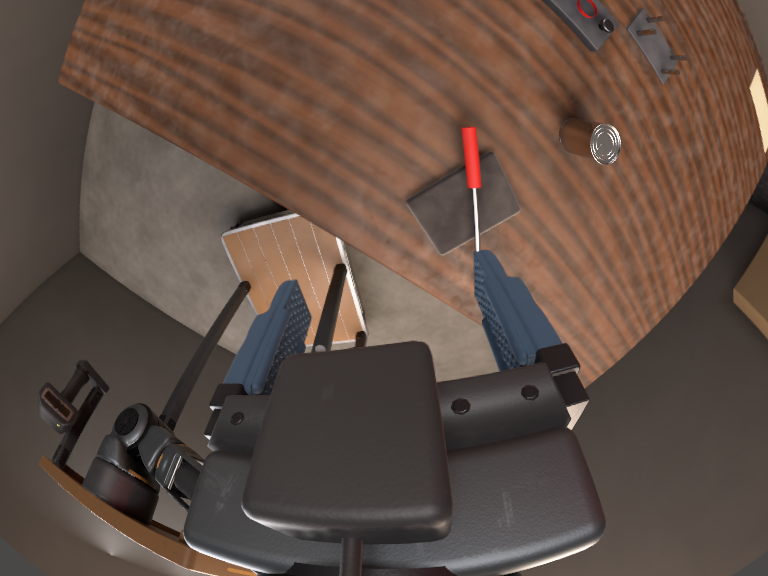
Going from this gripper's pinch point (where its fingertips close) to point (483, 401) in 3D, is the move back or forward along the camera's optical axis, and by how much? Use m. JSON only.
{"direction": "back", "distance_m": 0.095}

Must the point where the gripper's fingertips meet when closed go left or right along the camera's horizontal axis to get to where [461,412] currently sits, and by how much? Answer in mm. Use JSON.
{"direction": "right", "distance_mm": 16}

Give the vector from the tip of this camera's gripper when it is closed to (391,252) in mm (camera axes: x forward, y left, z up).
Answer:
(396, -13, 67)

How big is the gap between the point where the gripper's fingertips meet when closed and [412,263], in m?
0.415

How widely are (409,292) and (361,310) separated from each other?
0.907 ft

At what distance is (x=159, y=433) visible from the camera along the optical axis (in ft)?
1.207

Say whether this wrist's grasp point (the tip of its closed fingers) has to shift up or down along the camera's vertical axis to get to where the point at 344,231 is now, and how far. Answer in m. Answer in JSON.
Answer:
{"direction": "up", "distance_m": 0.104}

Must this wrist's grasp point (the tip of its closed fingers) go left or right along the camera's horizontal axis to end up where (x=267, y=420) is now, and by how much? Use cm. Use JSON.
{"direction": "left", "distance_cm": 2.2}

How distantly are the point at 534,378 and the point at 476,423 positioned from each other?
2.0 cm

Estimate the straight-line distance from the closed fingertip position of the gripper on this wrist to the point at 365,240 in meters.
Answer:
0.394

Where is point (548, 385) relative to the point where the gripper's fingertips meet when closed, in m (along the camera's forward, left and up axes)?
(-0.096, -0.039, -0.025)

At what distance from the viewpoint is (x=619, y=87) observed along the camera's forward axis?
0.337 meters

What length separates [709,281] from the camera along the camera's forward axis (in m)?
0.917

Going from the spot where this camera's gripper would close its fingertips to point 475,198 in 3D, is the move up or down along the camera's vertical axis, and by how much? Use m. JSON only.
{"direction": "up", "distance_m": 0.149}

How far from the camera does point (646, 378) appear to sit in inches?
43.93

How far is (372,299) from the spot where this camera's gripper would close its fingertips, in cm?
142.2

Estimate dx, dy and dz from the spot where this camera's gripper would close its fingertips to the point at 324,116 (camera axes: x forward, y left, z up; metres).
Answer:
(0.255, 0.099, 0.279)

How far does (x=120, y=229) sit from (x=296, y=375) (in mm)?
2113

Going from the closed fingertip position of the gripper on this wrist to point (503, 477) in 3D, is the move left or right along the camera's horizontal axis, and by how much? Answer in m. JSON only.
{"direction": "right", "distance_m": 0.022}

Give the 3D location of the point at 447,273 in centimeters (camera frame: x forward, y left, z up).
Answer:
(57.9, -12.8, 2.9)
